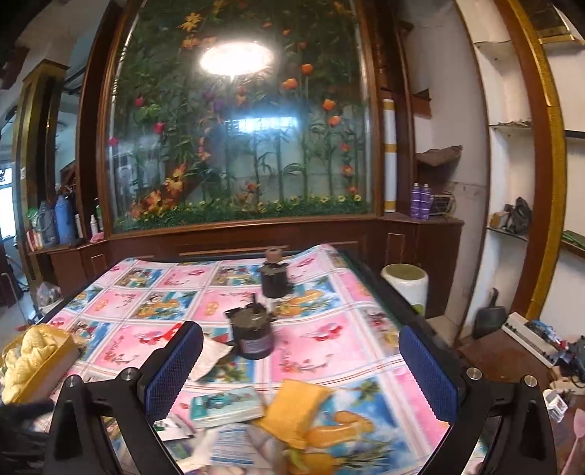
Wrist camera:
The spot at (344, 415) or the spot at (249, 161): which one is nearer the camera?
The spot at (344, 415).
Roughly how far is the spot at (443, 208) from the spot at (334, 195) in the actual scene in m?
0.76 m.
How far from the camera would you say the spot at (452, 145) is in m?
1.34 m.
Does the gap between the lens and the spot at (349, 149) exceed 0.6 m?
Yes.
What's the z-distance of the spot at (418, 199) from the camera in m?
1.33 m.
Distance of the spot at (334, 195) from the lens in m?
1.48 m.
